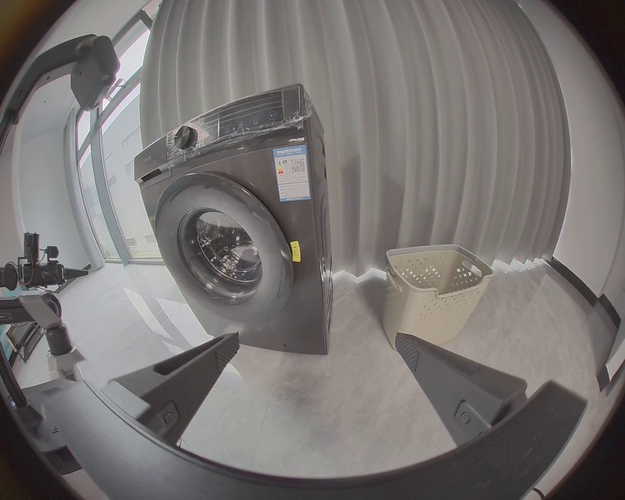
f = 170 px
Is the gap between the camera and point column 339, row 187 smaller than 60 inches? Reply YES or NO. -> YES
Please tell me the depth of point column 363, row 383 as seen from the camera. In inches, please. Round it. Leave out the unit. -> 19
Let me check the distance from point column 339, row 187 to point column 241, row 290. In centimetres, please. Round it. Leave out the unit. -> 67
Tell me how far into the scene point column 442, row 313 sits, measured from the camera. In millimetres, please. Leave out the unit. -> 457
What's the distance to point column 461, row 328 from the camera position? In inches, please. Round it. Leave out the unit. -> 20
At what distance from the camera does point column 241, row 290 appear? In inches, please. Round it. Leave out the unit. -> 21
